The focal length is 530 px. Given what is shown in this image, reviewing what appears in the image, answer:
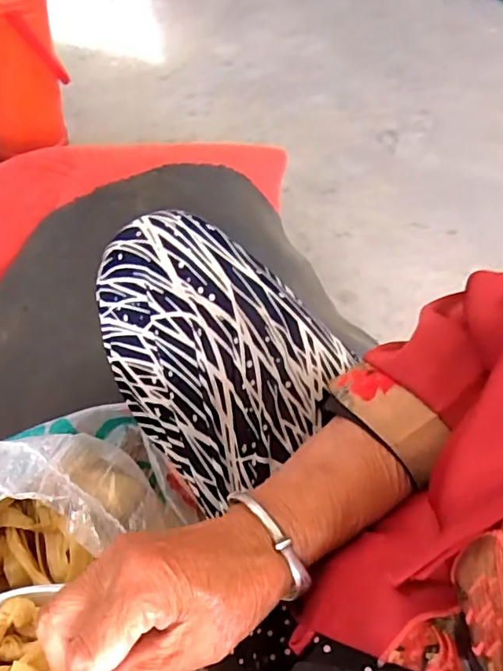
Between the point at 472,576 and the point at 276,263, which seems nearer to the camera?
the point at 472,576

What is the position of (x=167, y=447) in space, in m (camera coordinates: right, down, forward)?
(-0.067, 0.090, 0.408)

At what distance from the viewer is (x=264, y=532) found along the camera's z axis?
24.9 centimetres

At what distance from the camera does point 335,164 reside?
126.6cm

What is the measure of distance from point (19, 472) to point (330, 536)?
0.273 m

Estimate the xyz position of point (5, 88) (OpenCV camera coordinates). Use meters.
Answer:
(-0.482, -0.465, 1.074)

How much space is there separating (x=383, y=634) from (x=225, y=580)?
0.215ft

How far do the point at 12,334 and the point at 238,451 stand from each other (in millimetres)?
390

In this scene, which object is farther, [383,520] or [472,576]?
[383,520]

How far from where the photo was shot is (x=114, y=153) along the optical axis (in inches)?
33.79

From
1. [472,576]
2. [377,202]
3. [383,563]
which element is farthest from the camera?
[377,202]

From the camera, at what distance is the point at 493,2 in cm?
205.1

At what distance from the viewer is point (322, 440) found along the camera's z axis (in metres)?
0.300

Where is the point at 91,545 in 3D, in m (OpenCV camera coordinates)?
(-0.126, 0.167, 0.387)

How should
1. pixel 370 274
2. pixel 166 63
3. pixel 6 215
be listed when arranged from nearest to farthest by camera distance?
pixel 6 215, pixel 370 274, pixel 166 63

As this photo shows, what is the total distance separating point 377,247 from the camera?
114.4cm

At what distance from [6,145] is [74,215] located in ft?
1.894

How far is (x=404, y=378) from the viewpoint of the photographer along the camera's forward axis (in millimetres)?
303

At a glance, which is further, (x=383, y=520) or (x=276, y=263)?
(x=276, y=263)

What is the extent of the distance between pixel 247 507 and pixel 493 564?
4.98 inches

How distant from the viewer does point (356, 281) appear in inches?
42.36

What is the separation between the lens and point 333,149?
1311 millimetres

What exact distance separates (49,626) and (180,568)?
64 mm
